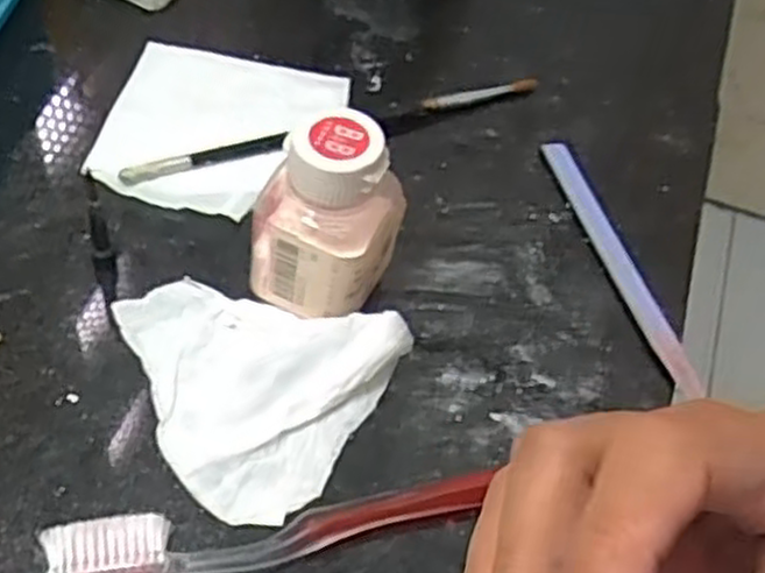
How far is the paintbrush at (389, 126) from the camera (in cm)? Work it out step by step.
Edges: (122, 183), (535, 90)
Physical span across the line of sight: about 17.6 cm
Span in the image = sqrt((535 - 122)^2 + (183 - 90)^2) = 423 px
Focal length: about 880 px
Depth = focal length * physical span / span in the image = 880 * 17.6 / 423 = 36.6 cm
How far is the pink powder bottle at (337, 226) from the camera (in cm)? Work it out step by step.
Edges: (331, 113), (331, 318)
Physical span across the line of sight: about 6.9 cm
Span in the image = 318 - 113 = 205 px
Depth = focal length * physical span / span in the image = 880 * 6.9 / 205 = 29.6 cm
